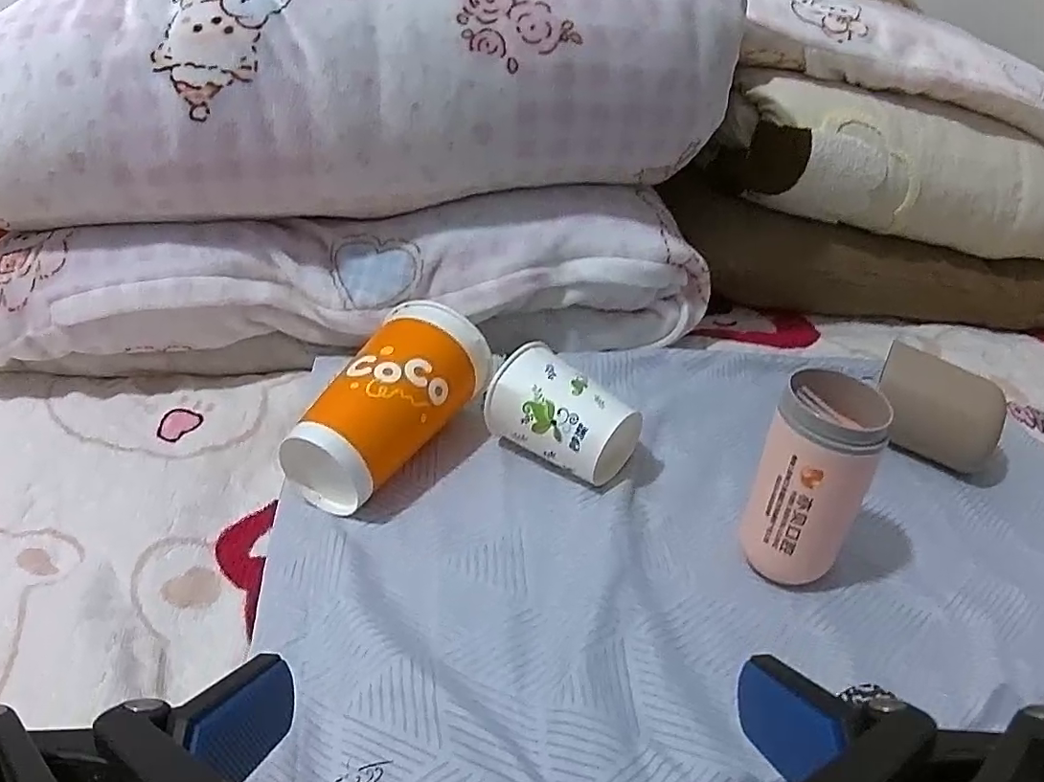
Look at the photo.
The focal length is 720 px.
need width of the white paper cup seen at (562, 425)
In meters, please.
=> 0.056 m
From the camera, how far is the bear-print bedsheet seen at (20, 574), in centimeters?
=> 35.9 cm
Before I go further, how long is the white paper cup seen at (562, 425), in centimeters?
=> 9.6 cm
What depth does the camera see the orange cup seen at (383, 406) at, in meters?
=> 0.403 m
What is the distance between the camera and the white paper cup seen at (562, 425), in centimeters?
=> 41.3 cm
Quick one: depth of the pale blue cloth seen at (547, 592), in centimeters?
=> 37.3 cm
